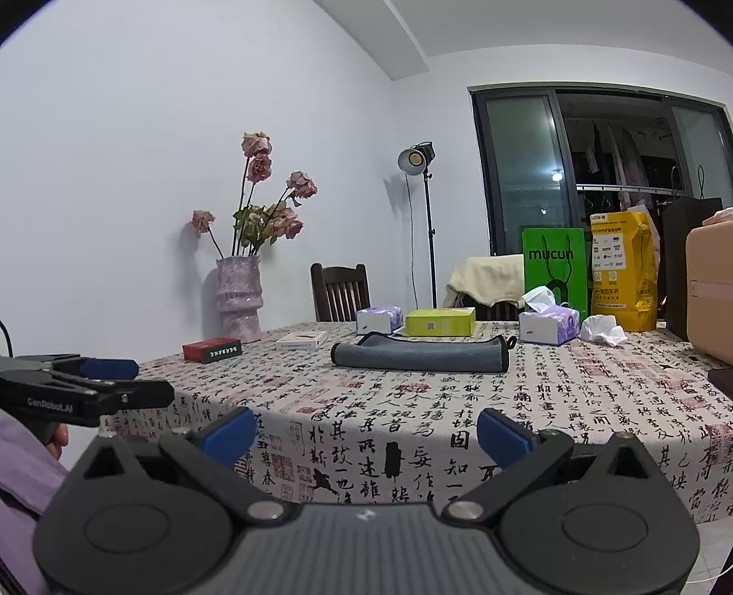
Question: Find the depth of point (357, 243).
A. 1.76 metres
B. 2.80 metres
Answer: A. 1.76 metres

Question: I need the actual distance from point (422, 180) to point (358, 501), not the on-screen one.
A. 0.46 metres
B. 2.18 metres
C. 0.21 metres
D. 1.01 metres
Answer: B. 2.18 metres

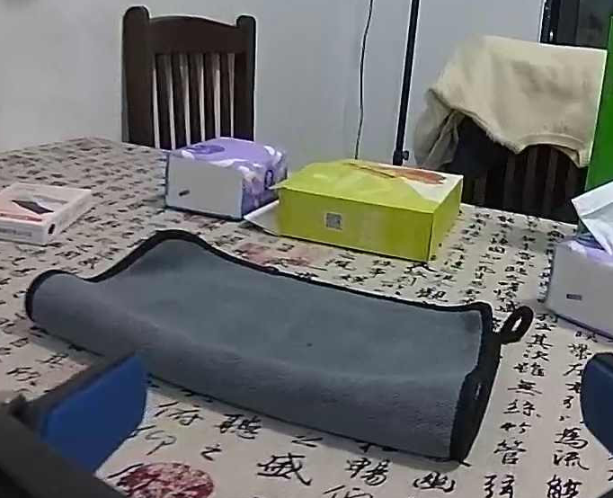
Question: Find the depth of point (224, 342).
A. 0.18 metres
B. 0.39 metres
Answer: B. 0.39 metres

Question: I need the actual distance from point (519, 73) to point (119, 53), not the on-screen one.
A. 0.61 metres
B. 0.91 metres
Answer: B. 0.91 metres

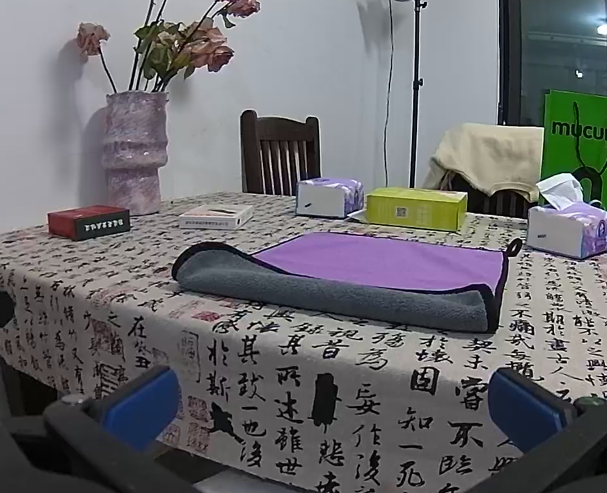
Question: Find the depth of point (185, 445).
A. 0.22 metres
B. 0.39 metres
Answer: B. 0.39 metres

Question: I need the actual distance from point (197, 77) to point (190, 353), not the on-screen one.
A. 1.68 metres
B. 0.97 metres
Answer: B. 0.97 metres

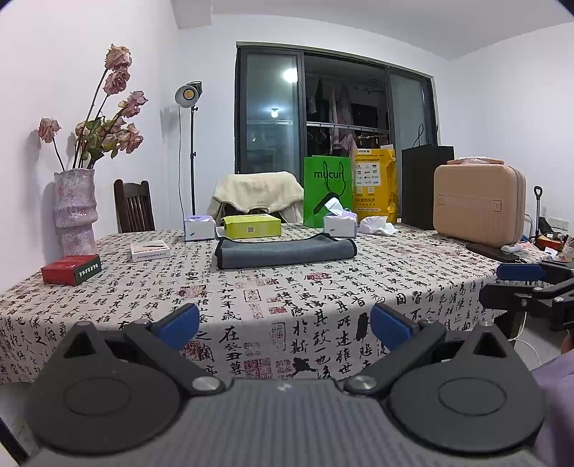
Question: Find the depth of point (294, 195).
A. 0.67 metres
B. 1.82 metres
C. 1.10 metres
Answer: B. 1.82 metres

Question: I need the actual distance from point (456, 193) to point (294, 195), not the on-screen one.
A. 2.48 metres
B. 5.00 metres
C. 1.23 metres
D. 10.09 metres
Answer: C. 1.23 metres

